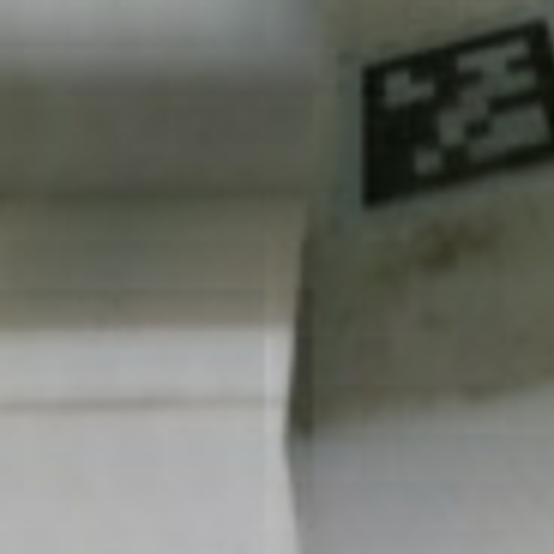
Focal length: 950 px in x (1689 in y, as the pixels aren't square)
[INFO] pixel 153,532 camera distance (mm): 151
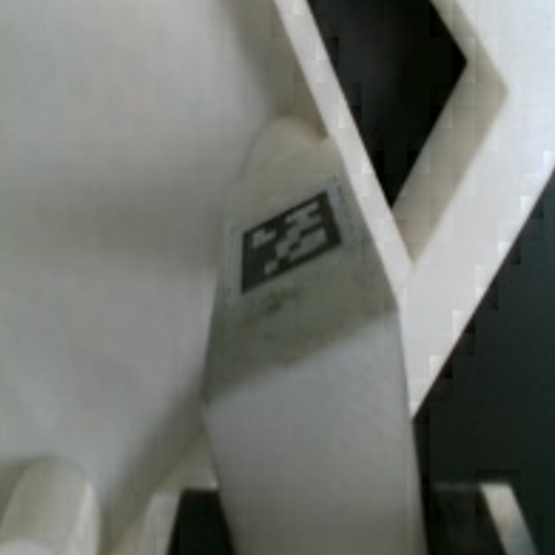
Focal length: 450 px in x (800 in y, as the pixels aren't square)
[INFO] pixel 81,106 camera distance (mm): 122
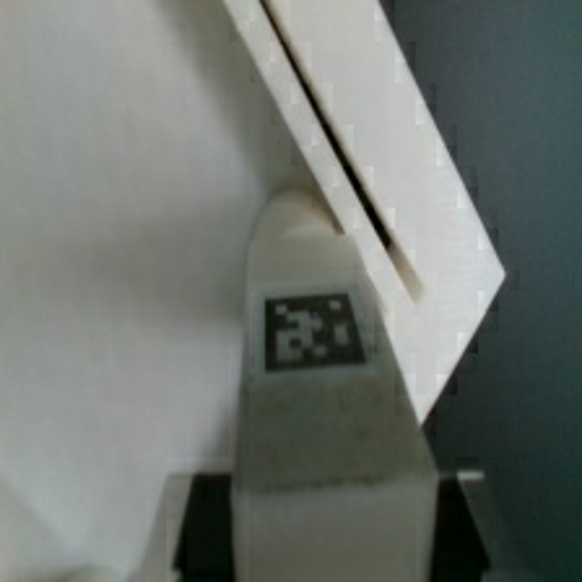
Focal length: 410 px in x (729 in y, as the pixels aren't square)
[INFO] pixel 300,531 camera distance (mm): 62
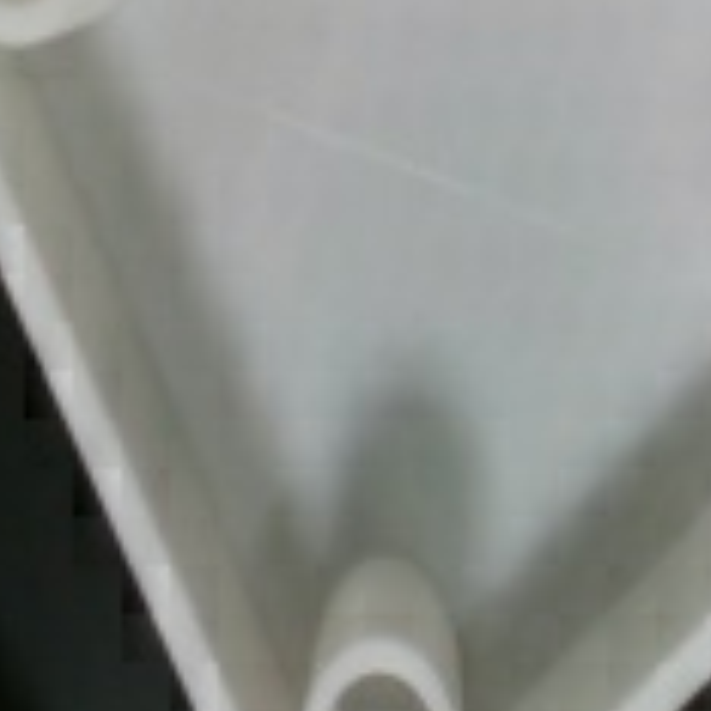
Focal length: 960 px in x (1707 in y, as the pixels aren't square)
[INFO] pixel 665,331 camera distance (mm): 191
